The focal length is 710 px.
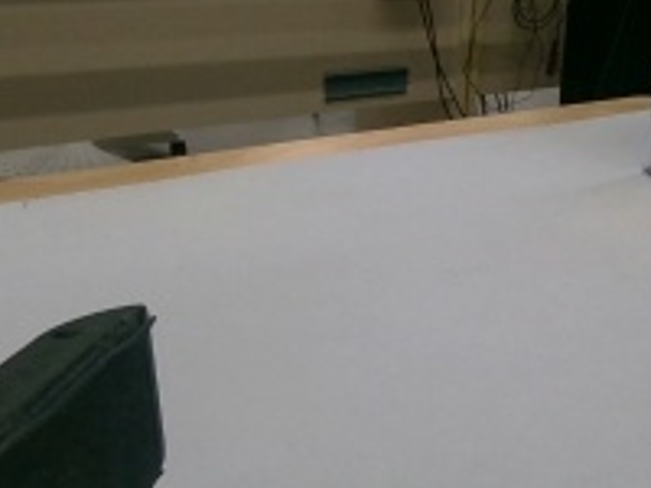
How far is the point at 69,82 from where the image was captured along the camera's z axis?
1379 mm

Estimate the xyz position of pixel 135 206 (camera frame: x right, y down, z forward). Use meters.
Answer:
(-0.103, -0.020, 0.408)

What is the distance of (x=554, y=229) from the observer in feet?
1.233

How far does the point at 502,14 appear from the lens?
1.648m

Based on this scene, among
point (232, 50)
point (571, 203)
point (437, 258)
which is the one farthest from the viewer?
point (232, 50)

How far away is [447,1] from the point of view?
158.2 cm

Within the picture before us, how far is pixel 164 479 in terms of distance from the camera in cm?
21.8

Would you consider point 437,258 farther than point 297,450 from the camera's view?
Yes

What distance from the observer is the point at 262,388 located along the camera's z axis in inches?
10.13

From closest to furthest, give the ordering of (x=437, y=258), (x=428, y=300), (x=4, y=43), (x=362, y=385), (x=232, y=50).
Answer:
1. (x=362, y=385)
2. (x=428, y=300)
3. (x=437, y=258)
4. (x=4, y=43)
5. (x=232, y=50)

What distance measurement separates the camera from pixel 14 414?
69mm

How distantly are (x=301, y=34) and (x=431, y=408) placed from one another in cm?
135.3

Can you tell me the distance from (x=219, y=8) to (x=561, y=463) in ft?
4.394

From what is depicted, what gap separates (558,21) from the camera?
1.712 meters

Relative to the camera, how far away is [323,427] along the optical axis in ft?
0.775

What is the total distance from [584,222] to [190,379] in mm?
234

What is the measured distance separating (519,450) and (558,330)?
79 millimetres

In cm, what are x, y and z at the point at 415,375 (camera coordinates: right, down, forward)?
(3.4, 4.9, 26.0)

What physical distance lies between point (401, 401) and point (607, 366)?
83 millimetres

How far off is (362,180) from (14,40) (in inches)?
42.33

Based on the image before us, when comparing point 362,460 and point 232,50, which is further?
point 232,50

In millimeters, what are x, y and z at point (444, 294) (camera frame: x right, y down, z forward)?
(54, 23, 314)

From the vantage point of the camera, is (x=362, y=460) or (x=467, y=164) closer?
(x=362, y=460)
